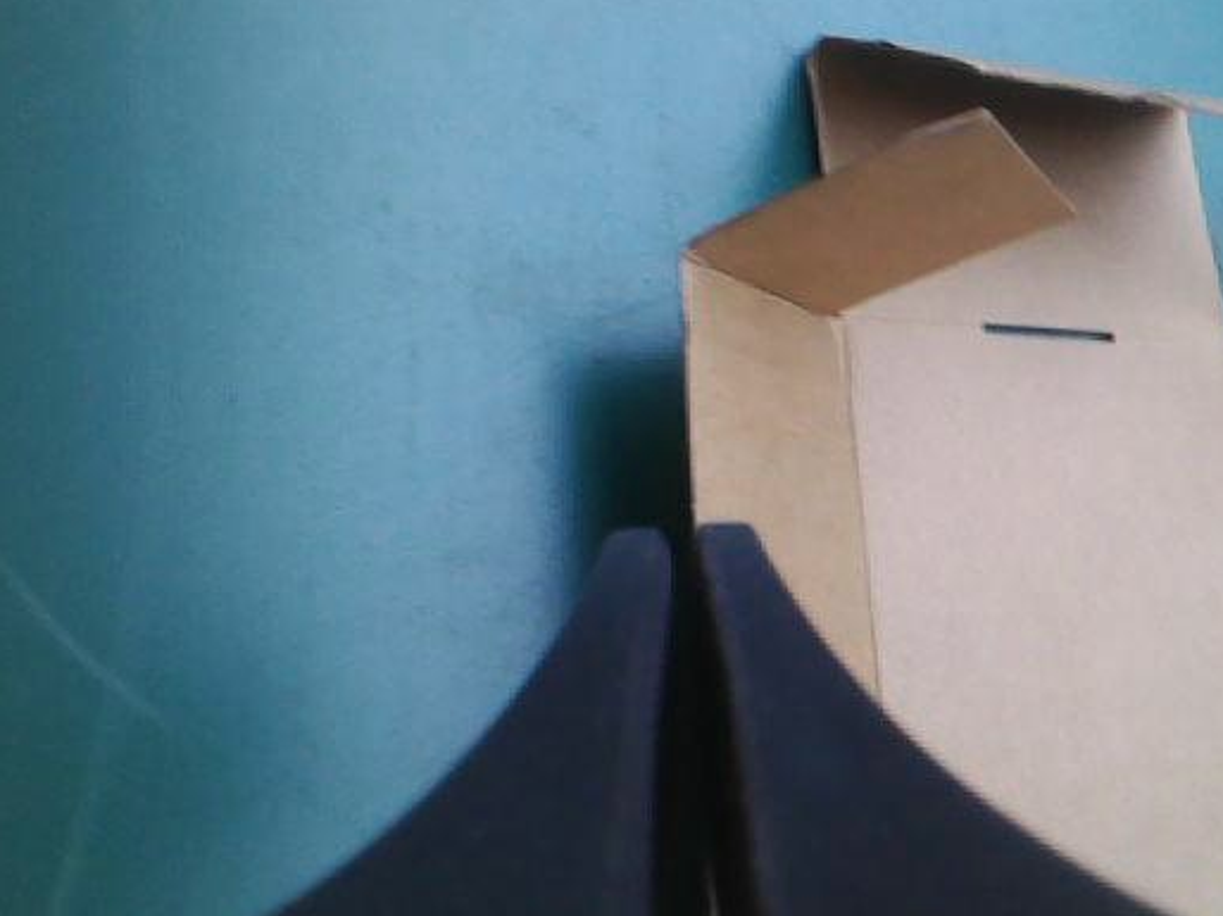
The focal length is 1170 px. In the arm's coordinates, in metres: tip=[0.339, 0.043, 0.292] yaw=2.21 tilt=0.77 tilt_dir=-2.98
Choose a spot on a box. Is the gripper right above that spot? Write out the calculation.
Box: pixel (1114, 543)
Going straight down, the gripper lands at: (334, 662)
Gap right in the image ≈ 0.266 m
Gap up in the image ≈ 0.036 m
Image right, in the arm's axes = (cos(yaw), sin(yaw)) = (cos(2.21), sin(2.21)) = (-0.597, 0.803)
Image up, in the arm's axes = (-sin(yaw), cos(yaw)) = (-0.803, -0.597)
Move = gap right * image right + gap up * image up = 0.266 * (-0.597, 0.803) + 0.036 * (-0.803, -0.597) = (-0.188, 0.192) m
Goal = tip + move = (0.339, 0.043) + (-0.188, 0.192) = (0.151, 0.235) m
Distance to move = sqrt((-0.188)^2 + 0.192^2) = 0.269 m
Lined up (within 0.02 m)? 0.269 >= 0.02, so no
